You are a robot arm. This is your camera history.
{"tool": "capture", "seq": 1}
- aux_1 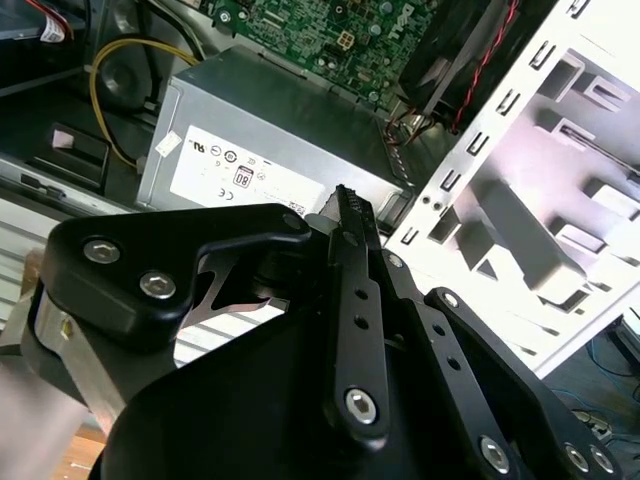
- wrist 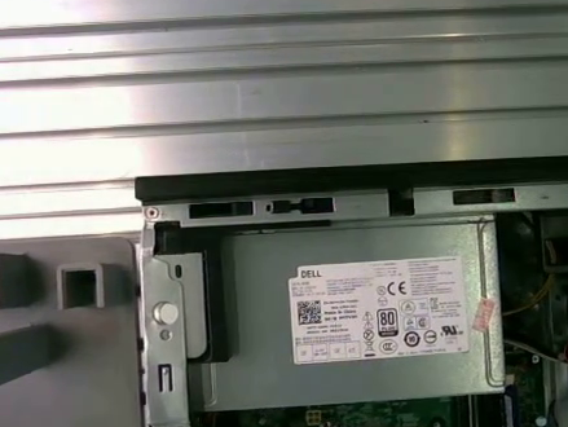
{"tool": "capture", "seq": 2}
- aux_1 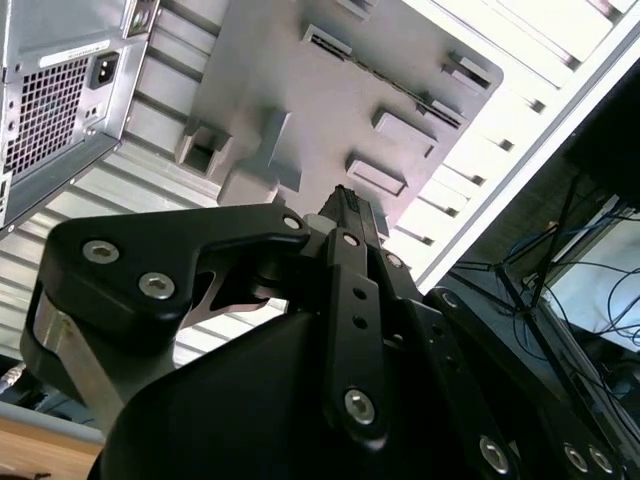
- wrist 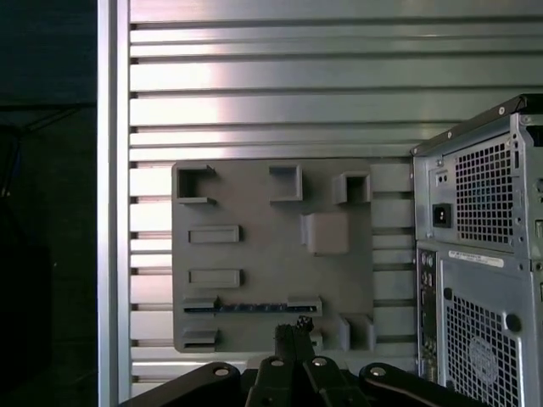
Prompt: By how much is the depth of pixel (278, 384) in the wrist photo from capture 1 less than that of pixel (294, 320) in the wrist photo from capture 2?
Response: 140 mm

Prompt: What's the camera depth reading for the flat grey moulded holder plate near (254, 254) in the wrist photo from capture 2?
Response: 366 mm

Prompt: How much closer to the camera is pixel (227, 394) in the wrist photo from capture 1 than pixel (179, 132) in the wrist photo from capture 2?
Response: 163 mm

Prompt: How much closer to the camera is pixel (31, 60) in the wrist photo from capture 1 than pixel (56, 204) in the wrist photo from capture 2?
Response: 796 mm

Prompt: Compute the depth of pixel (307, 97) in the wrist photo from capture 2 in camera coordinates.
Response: 377 mm

